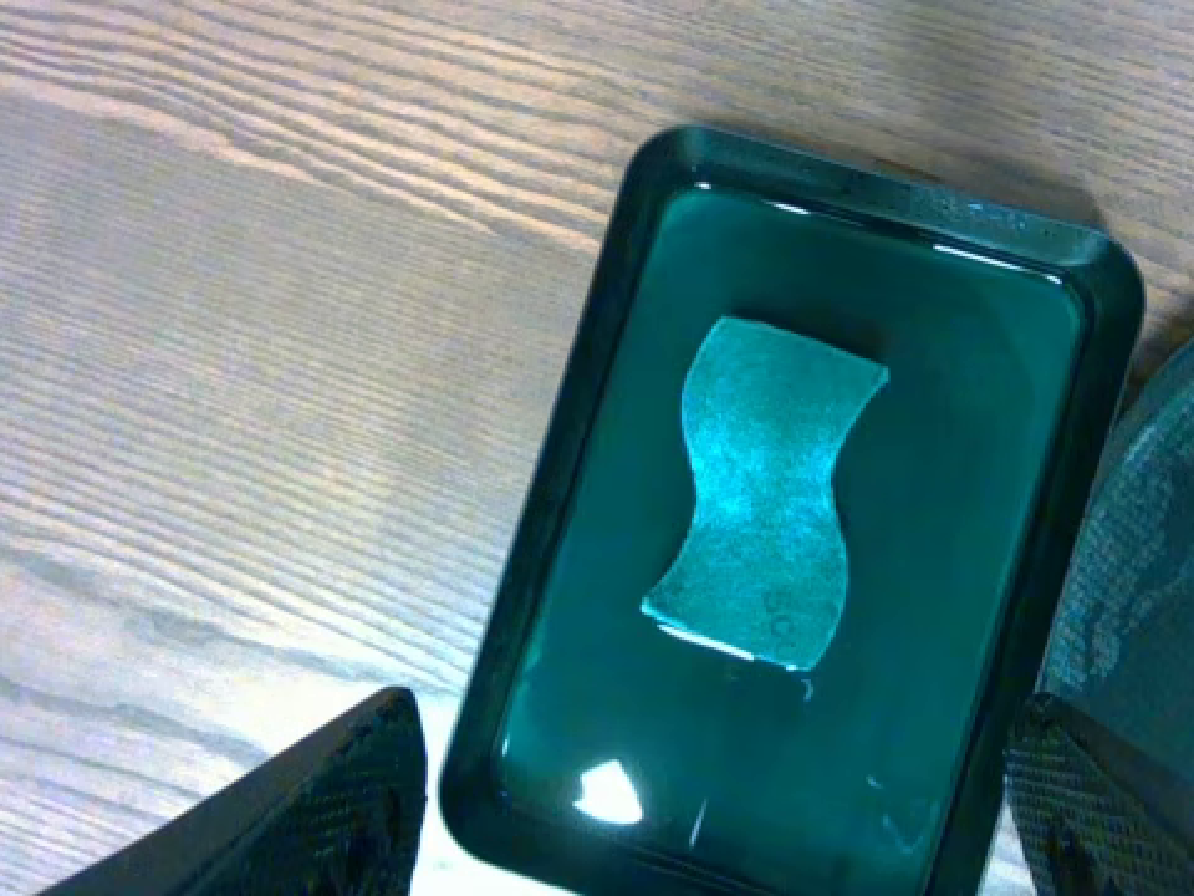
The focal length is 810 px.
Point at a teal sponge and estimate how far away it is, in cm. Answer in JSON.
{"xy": [767, 494], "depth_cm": 29.0}
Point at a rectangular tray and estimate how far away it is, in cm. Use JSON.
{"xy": [1041, 277], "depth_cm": 31.1}
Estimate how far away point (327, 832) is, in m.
0.07
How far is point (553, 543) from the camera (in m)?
0.32
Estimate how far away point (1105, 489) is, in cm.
30.6
